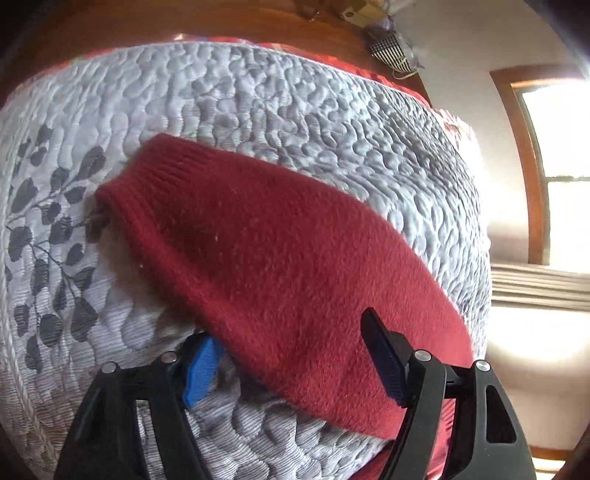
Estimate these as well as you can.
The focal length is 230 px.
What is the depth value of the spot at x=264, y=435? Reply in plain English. Roughly 8.8 centimeters from the viewpoint.
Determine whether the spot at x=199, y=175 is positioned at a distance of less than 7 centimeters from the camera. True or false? False
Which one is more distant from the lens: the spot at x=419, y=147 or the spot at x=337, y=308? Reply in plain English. The farther one is the spot at x=419, y=147.
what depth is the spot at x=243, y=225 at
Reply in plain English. Maybe 10.5 centimeters.
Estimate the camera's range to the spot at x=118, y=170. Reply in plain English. Roughly 10.2 centimeters from the viewpoint.
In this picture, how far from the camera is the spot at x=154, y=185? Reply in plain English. The spot at x=154, y=185 sits about 10.1 centimeters away.
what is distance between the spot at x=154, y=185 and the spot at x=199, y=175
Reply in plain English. Around 2.6 centimeters, point to point.
